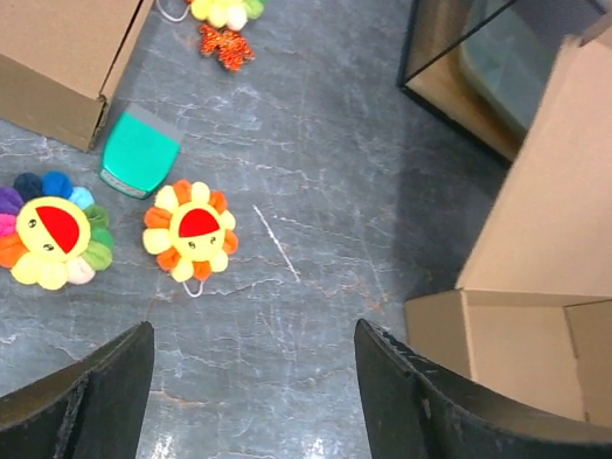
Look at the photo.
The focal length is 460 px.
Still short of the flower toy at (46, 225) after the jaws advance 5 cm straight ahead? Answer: yes
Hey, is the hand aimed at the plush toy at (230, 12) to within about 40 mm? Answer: yes
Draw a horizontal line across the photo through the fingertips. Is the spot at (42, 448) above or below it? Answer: below
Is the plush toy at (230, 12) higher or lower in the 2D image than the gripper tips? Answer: higher
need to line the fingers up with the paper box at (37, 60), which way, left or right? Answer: left
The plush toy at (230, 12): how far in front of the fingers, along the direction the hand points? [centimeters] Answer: 30.0 cm
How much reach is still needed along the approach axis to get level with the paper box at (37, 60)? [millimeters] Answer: 150 mm
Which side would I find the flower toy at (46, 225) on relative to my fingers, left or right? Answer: left
